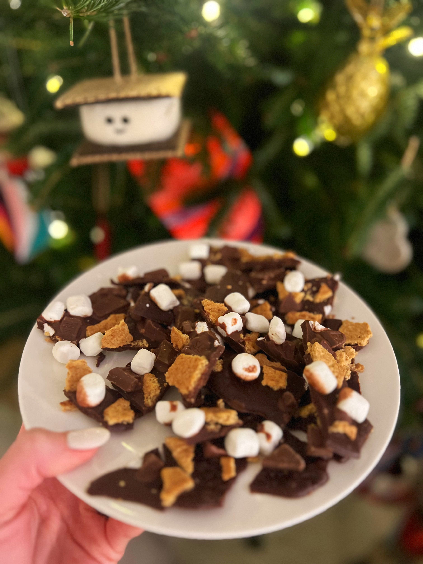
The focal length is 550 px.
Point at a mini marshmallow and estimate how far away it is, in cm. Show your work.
Location: (242, 443)
Edge pixels: (224, 442), (259, 444)
Span in pixels = √((259 − 224)² + (444 − 442)²) = 35 px
Physical span ≈ 1.7 cm
Depth = focal length × physical span / span in pixels = 550 × 1.7 / 35 = 26.7 cm
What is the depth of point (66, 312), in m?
0.329
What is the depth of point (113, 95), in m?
0.321
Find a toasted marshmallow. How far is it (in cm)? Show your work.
Location: (320, 377)
Edge pixels: (307, 364), (332, 391)
Span in pixels = √((332 − 307)² + (391 − 364)²) = 37 px
Physical span ≈ 1.9 cm
Depth = focal length × physical span / span in pixels = 550 × 1.9 / 37 = 28.2 cm
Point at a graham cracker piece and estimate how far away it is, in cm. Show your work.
Location: (174, 484)
Edge pixels: (163, 506), (181, 468)
Span in pixels = √((181 − 163)² + (506 − 468)²) = 42 px
Physical span ≈ 2.0 cm
Depth = focal length × physical span / span in pixels = 550 × 2.0 / 42 = 26.2 cm
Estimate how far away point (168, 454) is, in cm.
27.1
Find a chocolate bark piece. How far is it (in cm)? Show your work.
Location: (257, 393)
Edge pixels: (208, 379), (296, 405)
Span in pixels = √((296 − 208)² + (405 − 379)²) = 92 px
Physical span ≈ 4.8 cm
Depth = focal length × physical span / span in pixels = 550 × 4.8 / 92 = 28.7 cm
